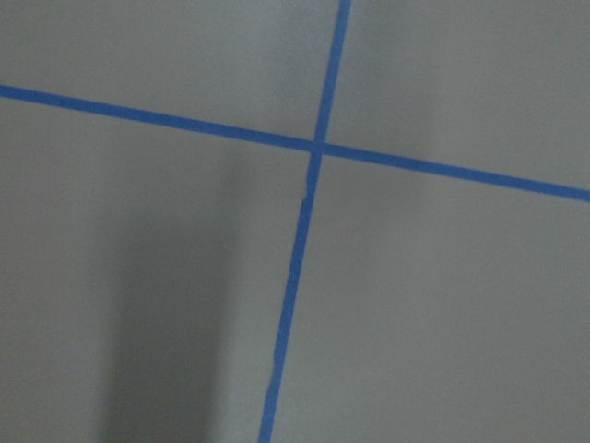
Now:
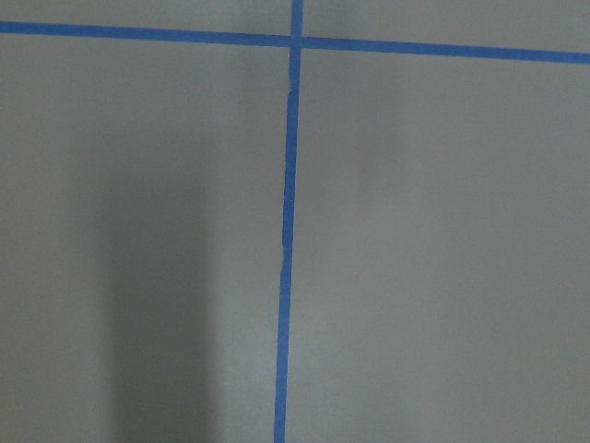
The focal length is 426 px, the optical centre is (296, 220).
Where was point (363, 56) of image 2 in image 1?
[383, 170]
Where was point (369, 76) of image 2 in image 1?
[386, 190]
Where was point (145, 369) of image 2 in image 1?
out of view
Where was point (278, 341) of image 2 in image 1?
out of view
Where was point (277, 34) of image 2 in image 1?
[300, 138]
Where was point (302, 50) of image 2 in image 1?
[323, 156]
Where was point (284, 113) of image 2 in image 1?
[297, 215]
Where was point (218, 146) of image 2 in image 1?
[225, 240]
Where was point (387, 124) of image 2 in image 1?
[399, 240]
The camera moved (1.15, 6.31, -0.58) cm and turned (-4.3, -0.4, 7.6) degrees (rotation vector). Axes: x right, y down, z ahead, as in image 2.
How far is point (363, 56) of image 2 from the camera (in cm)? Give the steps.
In image 1: (383, 170)
Lens distortion: small
Corrected for the turn = (383, 170) rotated by (4.3, 0.4, -7.6) degrees = (378, 126)
Disparity in y = 126 - 56 = 70 px
Pixels from centre = 126 - 220 = -94 px
Depth = (focal length · move down - pixels from centre · move ahead) / disparity = (426 · 6.31 - (-94) · (-0.58)) / 70 = (2688.06 - 54.52) / 70 = 2633.54 / 70 = 37.6 cm
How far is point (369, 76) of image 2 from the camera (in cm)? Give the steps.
In image 1: (386, 190)
Lens distortion: small
Corrected for the turn = (386, 190) rotated by (4.3, 0.4, -7.6) degrees = (383, 146)
Disparity in y = 146 - 76 = 70 px
Pixels from centre = 146 - 220 = -74 px
Depth = (focal length · move down - pixels from centre · move ahead) / disparity = (426 · 6.31 - (-74) · (-0.58)) / 70 = (2688.06 - 42.92) / 70 = 2645.14 / 70 = 37.8 cm
